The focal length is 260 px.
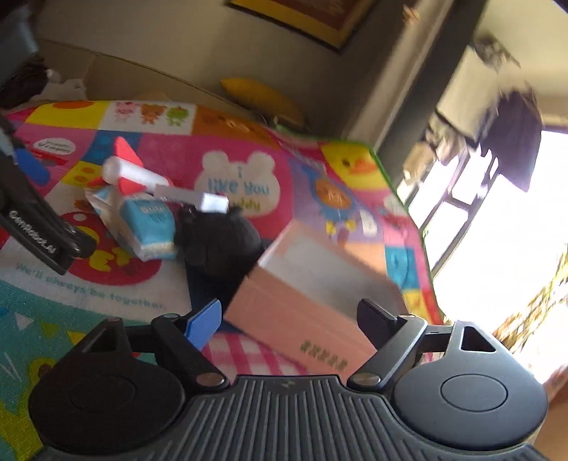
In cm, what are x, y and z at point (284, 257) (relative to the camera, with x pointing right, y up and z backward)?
(-0.5, -2.8, -39.8)

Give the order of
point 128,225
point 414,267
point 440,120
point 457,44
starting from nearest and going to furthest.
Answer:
point 128,225 < point 414,267 < point 457,44 < point 440,120

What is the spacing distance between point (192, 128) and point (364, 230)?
0.382m

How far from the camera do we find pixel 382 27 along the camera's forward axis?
934 millimetres

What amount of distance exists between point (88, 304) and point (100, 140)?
0.360 m

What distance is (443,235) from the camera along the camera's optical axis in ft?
8.358

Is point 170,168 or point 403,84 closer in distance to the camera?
point 170,168

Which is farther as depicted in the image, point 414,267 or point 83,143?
point 414,267

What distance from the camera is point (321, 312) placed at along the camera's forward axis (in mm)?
212

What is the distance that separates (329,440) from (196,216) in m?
0.252

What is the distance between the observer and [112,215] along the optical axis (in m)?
0.225

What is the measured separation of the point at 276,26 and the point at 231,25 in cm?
23.2

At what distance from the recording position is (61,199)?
0.725 feet

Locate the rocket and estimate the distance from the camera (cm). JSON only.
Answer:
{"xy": [124, 170], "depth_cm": 22.5}

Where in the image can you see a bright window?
[497, 231]

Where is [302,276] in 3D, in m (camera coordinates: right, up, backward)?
(0.022, -0.055, -0.384)

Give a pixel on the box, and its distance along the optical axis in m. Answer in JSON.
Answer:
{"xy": [305, 319], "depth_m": 0.216}

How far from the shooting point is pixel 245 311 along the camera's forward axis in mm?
222

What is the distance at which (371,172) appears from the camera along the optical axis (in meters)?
0.683

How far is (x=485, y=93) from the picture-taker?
1.255 meters
